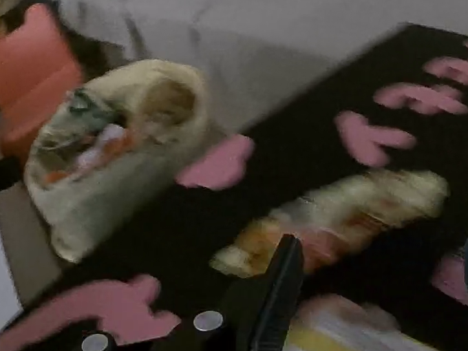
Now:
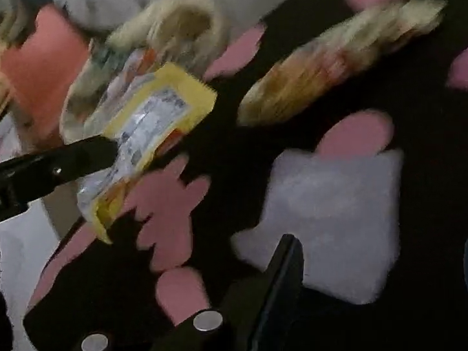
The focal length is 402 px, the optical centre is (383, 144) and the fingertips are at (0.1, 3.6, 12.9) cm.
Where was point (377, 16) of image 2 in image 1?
[373, 189]
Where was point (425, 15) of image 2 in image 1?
[422, 197]
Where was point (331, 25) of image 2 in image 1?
[323, 183]
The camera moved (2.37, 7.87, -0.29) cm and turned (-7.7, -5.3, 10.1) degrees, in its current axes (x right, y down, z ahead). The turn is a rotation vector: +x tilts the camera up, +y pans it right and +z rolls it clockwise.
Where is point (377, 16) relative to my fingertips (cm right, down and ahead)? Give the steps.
Same point in image 1: (373, 189)
Lens distortion: small
Corrected for the turn = (373, 189) rotated by (7.7, 5.3, -10.1) degrees = (413, 133)
Parallax in y = 133 - 16 = 117 px
Pixels from centre = 133 - 144 = -11 px
Depth = (focal length × move down - pixels from centre × move ahead) / parallax = (402 × 7.87 - (-11) × (-0.29)) / 117 = (3163.74 - 3.19) / 117 = 3160.55 / 117 = 27.0 cm
Right of the camera ≈ -0.4 cm
Down from the camera ≈ -8.9 cm
Offset = (right, down, depth) - fingertips = (-0.4, -8.9, 27.0) - (0.1, 3.6, 12.9) = (-0.5, -12.5, 14.1) cm
Is that point where the fingertips would close? no
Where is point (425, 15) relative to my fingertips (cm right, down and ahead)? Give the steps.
Same point in image 1: (422, 197)
Lens distortion: small
Corrected for the turn = (422, 197) rotated by (7.7, 5.3, -10.1) degrees = (463, 132)
Parallax in y = 132 - 15 = 117 px
Pixels from centre = 132 - 144 = -12 px
Depth = (focal length × move down - pixels from centre × move ahead) / parallax = (402 × 7.87 - (-12) × (-0.29)) / 117 = (3163.74 - 3.48) / 117 = 3160.26 / 117 = 27.0 cm
Right of the camera ≈ 3.0 cm
Down from the camera ≈ -9.1 cm
Offset = (right, down, depth) - fingertips = (3.0, -9.1, 27.0) - (0.1, 3.6, 12.9) = (2.9, -12.7, 14.1) cm
Is that point where the fingertips would close? no
